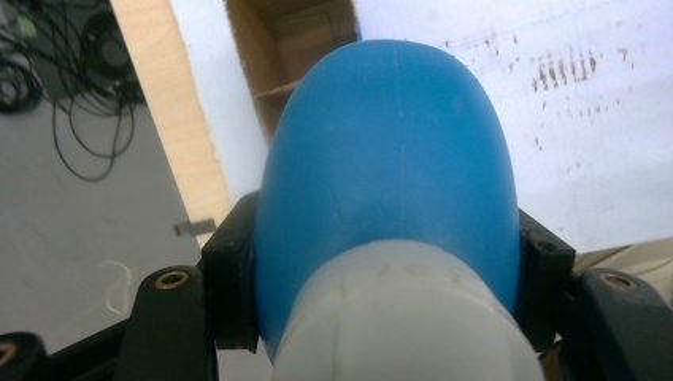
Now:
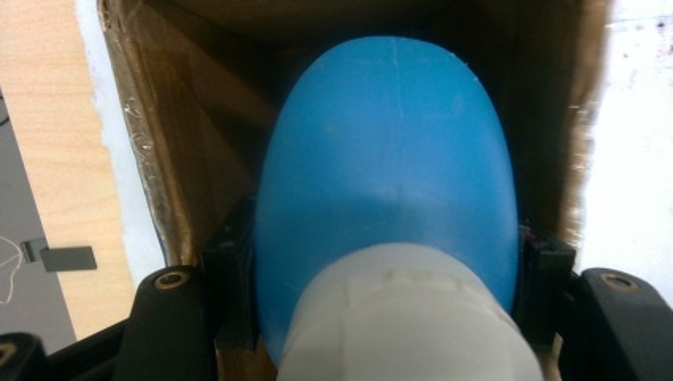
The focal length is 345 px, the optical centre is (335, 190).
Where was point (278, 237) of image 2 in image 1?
moved
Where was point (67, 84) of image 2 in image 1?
[193, 131]
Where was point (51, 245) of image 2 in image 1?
[192, 221]
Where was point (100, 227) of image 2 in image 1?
[217, 206]
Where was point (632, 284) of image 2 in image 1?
on the gripper
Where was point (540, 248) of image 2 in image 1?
on the gripper
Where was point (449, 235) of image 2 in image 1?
moved
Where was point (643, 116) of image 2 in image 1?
[493, 89]
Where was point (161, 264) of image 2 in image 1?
hidden
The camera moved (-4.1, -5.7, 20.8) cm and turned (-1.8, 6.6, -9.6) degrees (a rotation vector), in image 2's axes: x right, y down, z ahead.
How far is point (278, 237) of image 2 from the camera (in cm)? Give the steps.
In image 1: it moved, so can't triangulate
Depth by eye ~ 7.3 cm
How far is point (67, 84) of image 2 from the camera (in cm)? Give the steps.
In image 1: (193, 131)
Lens distortion: small
Without the rotation = (193, 131) rotated by (1.8, -6.6, 9.6) degrees = (157, 88)
Parallax in x = 157 - 67 = 90 px
Pixels from centre = 157 - 335 = -178 px
Depth = (focal length * move right - pixels from centre * move ahead) / parallax = (345 * (-4.1) - (-178) * 20.8) / 90 = (-1414.5 - (-3702.4)) / 90 = 2287.9 / 90 = 25.4 cm
